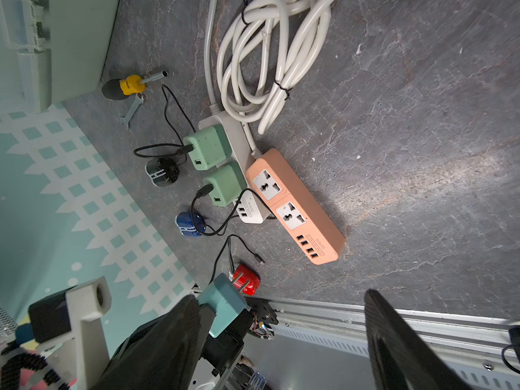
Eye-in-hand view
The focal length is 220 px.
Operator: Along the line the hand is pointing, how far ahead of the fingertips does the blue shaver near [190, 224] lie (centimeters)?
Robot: 33.1
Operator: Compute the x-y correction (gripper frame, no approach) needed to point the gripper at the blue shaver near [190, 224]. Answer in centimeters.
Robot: left: 19.7 and down: 19.0
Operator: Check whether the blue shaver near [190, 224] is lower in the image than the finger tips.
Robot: no
